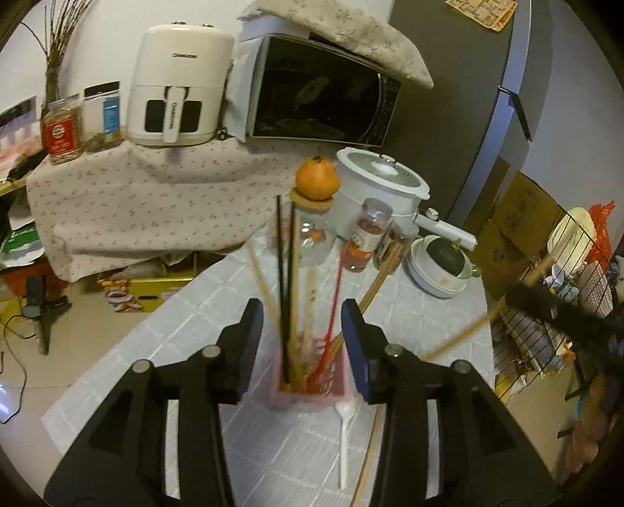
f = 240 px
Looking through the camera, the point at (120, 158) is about 38.3 cm away.
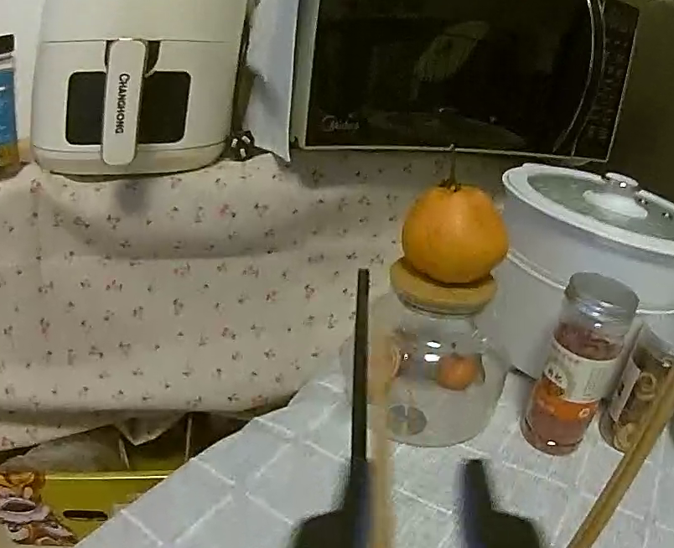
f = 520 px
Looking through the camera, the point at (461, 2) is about 48.1 cm away.
